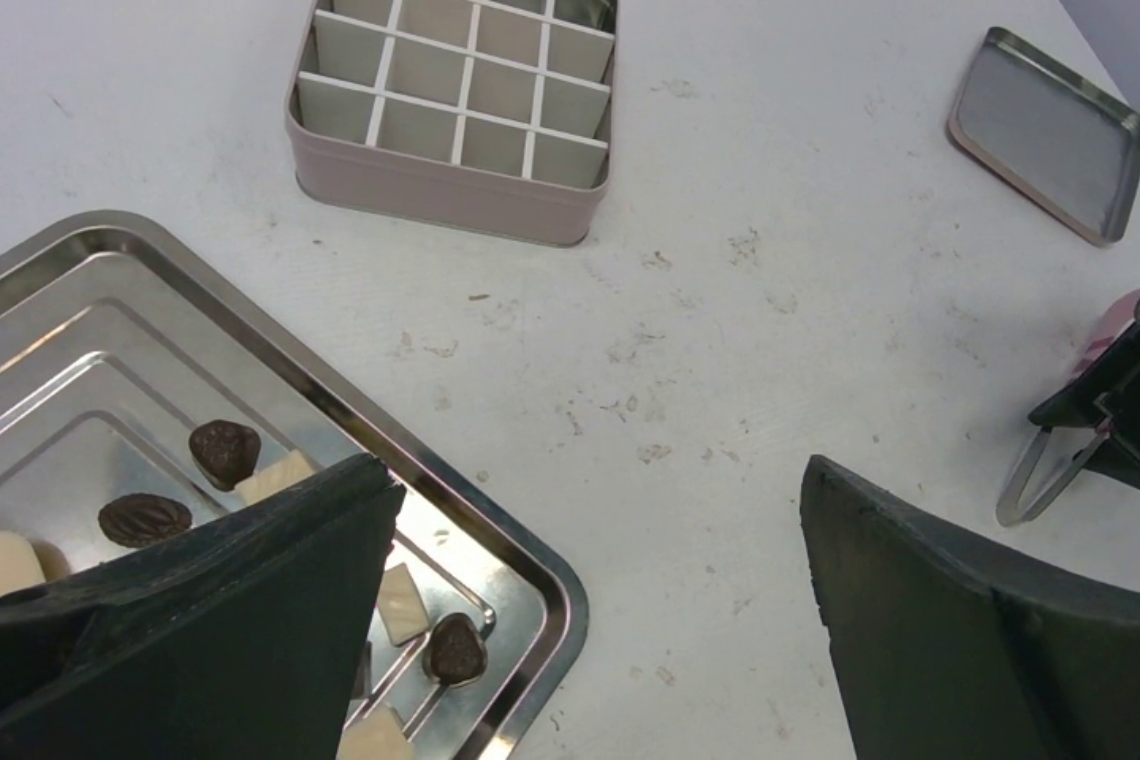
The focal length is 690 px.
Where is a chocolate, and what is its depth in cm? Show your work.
Location: (224, 442)
Edges: (208, 423), (247, 477)
Span in pixels = √((247 − 208)² + (477 − 423)²) = 67 px
True span ≈ 3.2 cm
Depth = focal length × true span / span in pixels = 690 × 3.2 / 67 = 33.0 cm
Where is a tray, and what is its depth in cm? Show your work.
Location: (1044, 127)
Edges: (965, 81), (1135, 191)
Span in pixels = √((1135 − 965)² + (191 − 81)²) = 202 px
True span ≈ 19.0 cm
Depth = focal length × true span / span in pixels = 690 × 19.0 / 202 = 64.9 cm
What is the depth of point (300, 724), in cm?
10.6
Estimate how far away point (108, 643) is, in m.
0.067
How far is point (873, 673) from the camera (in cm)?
10.5
